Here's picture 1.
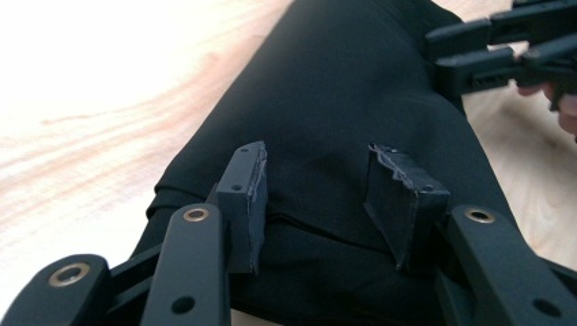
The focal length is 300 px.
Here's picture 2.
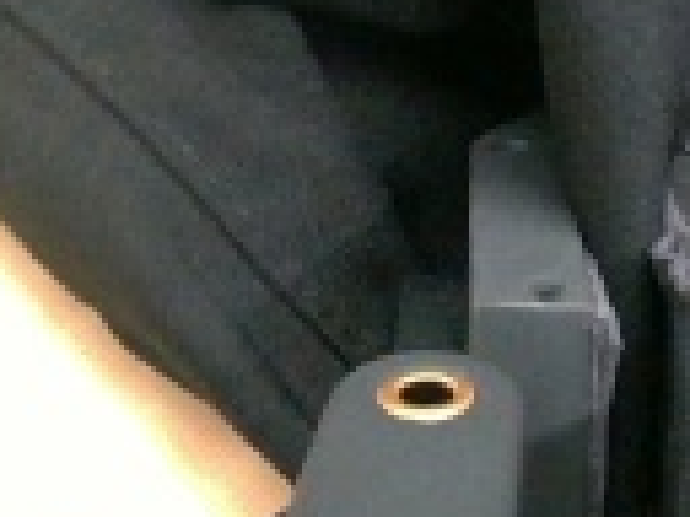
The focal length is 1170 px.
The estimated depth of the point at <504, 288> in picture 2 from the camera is 0.079 m.
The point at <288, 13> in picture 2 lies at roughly 0.127 m from the camera.
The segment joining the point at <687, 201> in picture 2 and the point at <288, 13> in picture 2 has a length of 0.054 m.
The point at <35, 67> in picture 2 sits 0.123 m from the camera.
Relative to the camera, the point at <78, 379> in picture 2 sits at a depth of 0.144 m.
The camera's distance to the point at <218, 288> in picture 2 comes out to 0.112 m.
